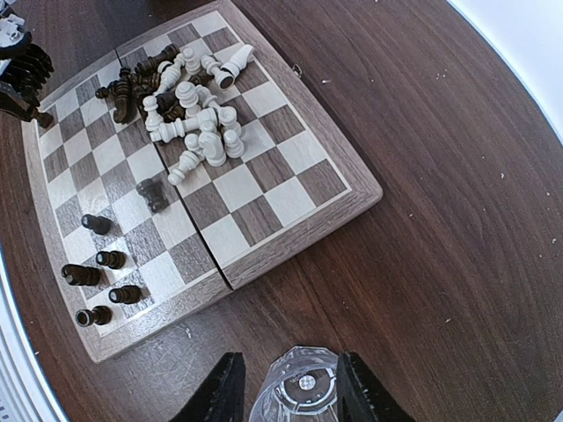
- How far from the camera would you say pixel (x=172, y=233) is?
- It's 8.7 inches away.
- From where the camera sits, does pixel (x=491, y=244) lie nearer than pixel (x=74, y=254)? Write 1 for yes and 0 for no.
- 0
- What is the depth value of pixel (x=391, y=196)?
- About 10.4 inches.
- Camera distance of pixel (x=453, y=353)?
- 9.1 inches, roughly.
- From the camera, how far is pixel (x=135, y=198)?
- Pixel (x=135, y=198) sits about 8.9 inches away.
